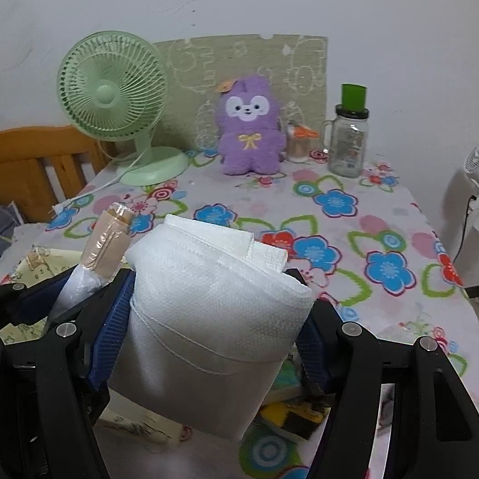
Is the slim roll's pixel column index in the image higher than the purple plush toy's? no
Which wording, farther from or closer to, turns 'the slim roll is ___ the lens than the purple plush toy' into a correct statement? closer to
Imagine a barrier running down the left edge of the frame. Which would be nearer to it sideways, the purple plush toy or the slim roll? the slim roll
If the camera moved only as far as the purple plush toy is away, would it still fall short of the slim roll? no
